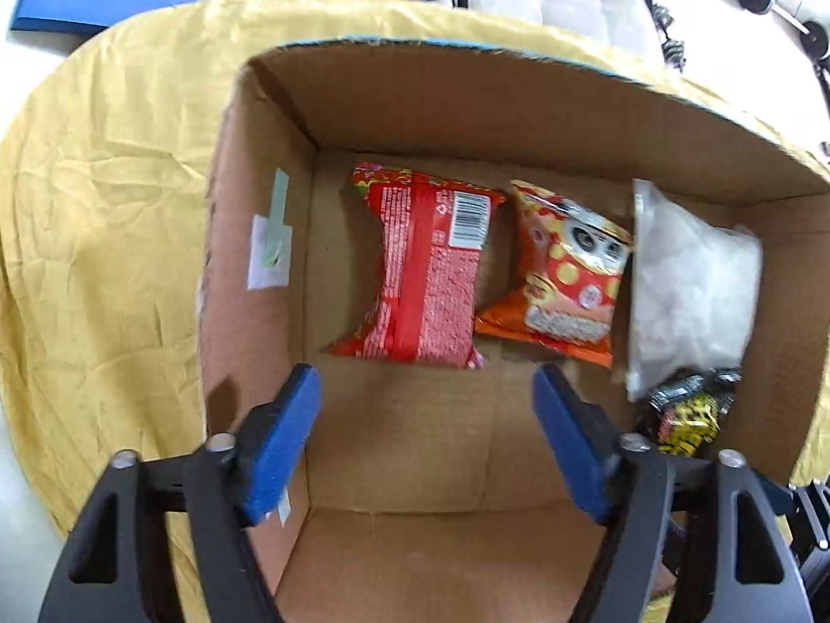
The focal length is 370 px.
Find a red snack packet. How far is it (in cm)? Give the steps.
Location: (428, 271)
Endpoints: (406, 362), (430, 176)
Apparent size = √((430 - 406)² + (362 - 176)²) = 188 px
Actual size ≈ 9.3 cm
Depth = focal length × actual size / apparent size = 370 × 9.3 / 188 = 18.3 cm
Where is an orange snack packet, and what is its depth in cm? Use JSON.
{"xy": [565, 277], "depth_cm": 16.9}
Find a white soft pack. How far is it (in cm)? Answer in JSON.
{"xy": [691, 283], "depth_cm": 16.3}
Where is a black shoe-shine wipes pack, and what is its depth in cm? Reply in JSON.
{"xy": [688, 412], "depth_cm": 15.9}
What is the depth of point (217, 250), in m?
0.110
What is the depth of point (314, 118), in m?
0.155
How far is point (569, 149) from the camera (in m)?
0.168
